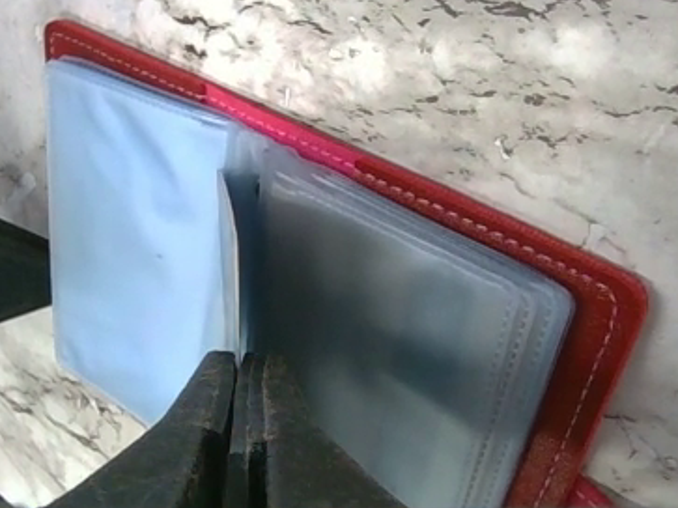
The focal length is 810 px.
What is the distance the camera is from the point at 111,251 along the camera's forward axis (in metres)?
0.20

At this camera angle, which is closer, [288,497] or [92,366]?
[288,497]

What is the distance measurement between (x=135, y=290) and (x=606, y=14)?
0.13 meters

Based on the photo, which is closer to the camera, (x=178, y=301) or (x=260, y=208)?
(x=260, y=208)

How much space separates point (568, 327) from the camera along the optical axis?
0.453 feet

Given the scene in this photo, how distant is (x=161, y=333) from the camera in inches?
7.97

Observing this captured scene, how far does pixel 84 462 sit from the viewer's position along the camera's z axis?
284mm

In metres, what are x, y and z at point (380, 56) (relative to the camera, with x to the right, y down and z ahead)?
(0.007, -0.036, 0.149)

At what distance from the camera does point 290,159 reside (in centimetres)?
16.6

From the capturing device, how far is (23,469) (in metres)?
0.33

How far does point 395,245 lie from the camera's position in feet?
0.49

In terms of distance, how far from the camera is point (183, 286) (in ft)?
0.64

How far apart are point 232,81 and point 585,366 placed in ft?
0.30

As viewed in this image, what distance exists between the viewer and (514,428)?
145 mm

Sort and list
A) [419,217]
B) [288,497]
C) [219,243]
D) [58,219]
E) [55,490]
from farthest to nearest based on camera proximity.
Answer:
[55,490]
[58,219]
[219,243]
[419,217]
[288,497]

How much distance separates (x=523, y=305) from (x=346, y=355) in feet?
0.14

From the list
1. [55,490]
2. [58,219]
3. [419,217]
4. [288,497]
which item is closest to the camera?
[288,497]

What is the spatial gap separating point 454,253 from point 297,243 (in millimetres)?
36

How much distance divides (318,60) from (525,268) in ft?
0.18

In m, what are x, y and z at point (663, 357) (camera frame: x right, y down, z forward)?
(0.052, 0.017, 0.133)

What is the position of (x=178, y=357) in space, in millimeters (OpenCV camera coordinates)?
(-41, 26, 202)

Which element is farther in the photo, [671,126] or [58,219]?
[58,219]

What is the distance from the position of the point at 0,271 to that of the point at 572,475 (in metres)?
0.16
